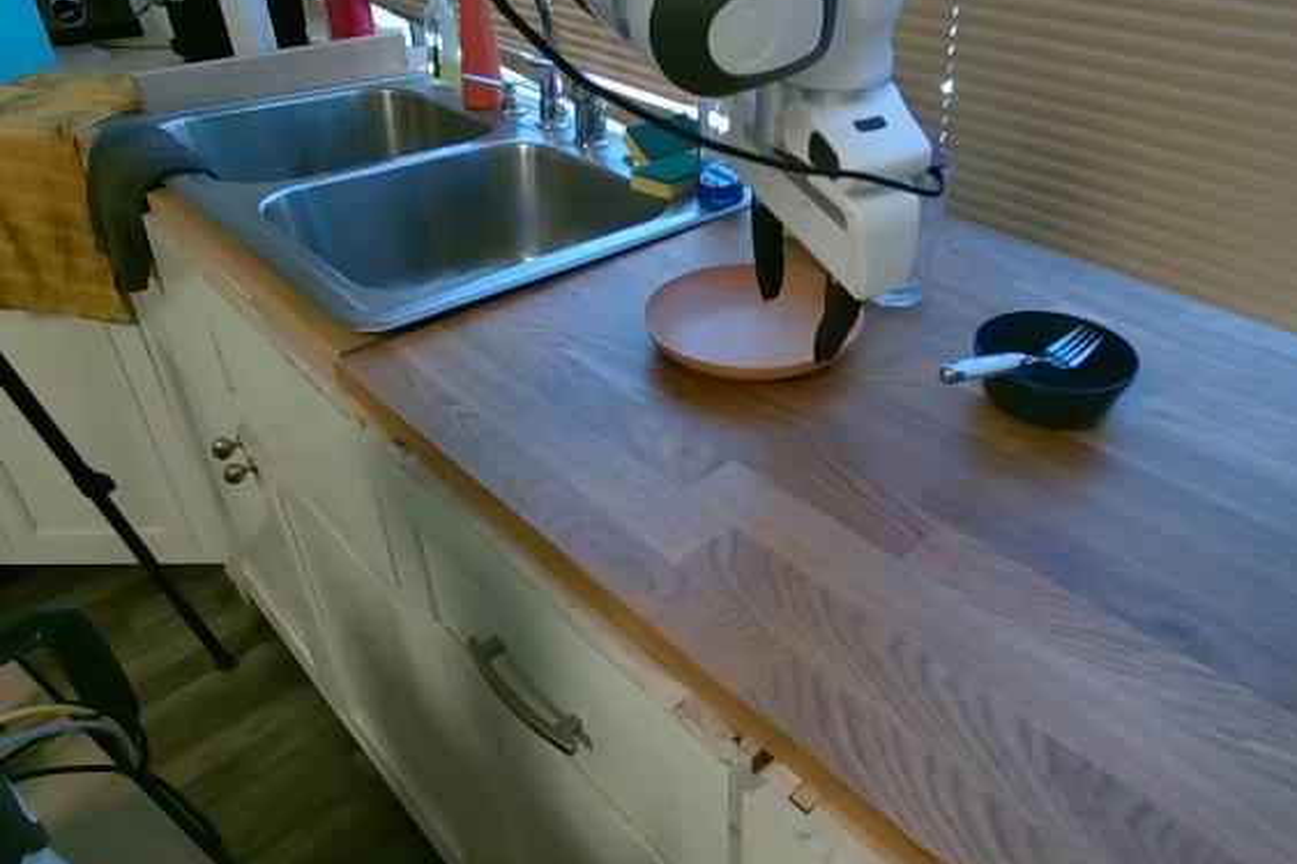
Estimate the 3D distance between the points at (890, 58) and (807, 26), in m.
0.087
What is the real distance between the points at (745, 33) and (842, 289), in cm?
20.0
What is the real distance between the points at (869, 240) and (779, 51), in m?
0.126
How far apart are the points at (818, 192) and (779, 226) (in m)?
0.101
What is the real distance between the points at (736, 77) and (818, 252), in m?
0.161
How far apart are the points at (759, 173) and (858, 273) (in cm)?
13.5
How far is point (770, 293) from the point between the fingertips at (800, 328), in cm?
4.2
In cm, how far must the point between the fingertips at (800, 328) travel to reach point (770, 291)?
4.2
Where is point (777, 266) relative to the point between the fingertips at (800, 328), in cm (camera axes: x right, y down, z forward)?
-1.8, -4.9, 0.5
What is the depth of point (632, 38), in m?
0.489
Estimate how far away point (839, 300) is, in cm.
62.2
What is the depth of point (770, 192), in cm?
65.0
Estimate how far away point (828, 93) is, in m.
0.537
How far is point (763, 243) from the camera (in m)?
0.701
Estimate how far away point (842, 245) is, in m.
0.580
